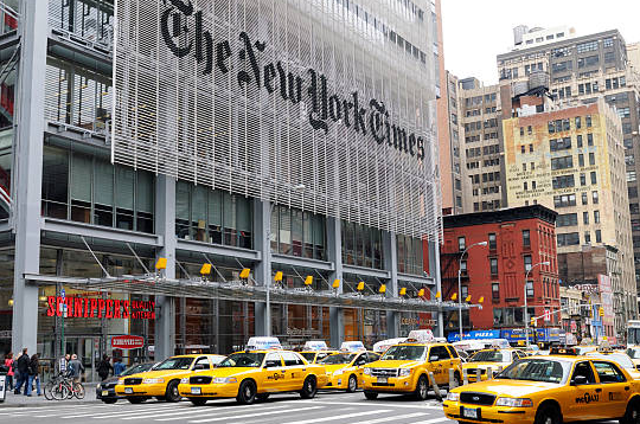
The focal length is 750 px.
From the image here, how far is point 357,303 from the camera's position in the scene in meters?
51.7

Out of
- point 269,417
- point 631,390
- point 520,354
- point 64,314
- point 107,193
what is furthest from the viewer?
point 107,193

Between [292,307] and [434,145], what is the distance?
79.1 ft

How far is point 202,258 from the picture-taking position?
4280 centimetres

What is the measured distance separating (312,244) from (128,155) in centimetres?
1903

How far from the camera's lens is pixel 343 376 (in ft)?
93.7

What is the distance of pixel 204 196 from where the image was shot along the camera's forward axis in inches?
1709

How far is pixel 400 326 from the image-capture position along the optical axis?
60.6 meters

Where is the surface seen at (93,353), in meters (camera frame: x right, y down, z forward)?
(-11.11, 6.93, 36.65)

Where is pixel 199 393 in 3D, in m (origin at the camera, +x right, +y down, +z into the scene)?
(-3.62, 5.47, 22.58)

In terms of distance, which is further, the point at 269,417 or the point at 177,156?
the point at 177,156

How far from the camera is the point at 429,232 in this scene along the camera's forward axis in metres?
63.7

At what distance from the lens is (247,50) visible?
45154mm

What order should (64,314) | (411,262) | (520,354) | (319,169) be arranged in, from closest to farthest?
(520,354) → (64,314) → (319,169) → (411,262)

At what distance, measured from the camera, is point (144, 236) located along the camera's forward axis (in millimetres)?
38661

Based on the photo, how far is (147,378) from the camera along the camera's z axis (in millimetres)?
25562

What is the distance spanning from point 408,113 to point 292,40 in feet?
54.0

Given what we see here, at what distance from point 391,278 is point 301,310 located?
39.9ft

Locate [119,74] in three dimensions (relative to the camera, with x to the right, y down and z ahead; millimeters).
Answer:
(-9731, -6688, 36372)

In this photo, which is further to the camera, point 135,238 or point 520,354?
point 135,238

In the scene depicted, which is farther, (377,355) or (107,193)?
(107,193)

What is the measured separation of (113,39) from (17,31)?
4.82 meters

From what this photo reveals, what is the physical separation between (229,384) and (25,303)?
1422cm
